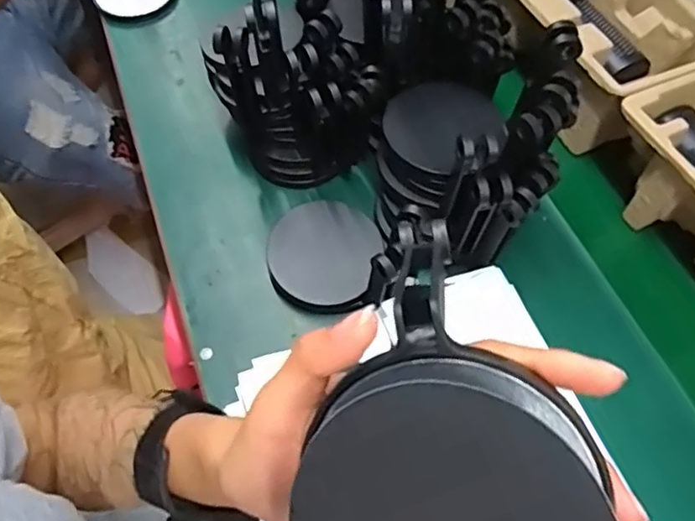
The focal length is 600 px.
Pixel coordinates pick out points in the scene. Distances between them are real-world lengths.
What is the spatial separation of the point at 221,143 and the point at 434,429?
1.542ft

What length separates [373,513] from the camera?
0.194m

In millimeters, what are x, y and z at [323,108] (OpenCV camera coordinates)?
(-20, -123, 472)

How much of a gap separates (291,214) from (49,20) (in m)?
0.735

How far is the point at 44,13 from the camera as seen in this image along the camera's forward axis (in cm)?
95.1

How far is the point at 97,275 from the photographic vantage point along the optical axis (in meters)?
1.259

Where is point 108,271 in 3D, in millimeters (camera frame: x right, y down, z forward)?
(-515, 20, 1263)

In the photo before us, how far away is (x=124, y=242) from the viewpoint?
129.8 cm

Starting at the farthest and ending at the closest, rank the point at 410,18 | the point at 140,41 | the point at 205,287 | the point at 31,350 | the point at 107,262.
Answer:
the point at 107,262, the point at 31,350, the point at 140,41, the point at 205,287, the point at 410,18

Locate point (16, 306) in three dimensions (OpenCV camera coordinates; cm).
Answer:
(-44.2, 6.0, 77.6)

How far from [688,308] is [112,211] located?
3.444 feet

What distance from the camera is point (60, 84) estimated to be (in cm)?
86.4

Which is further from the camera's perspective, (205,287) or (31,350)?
(31,350)

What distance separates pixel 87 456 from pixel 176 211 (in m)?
0.248

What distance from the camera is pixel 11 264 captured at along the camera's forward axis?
76.7 centimetres

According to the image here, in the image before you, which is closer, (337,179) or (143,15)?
(337,179)

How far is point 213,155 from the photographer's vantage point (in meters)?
0.592

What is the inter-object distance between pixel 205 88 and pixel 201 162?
10.1 cm

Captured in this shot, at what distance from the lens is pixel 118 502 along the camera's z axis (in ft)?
1.238

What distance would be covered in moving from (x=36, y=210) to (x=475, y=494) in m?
1.182

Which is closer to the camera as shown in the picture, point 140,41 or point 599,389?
point 599,389

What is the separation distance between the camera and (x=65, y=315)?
87.1cm

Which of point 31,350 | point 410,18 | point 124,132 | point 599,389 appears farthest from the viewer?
point 124,132
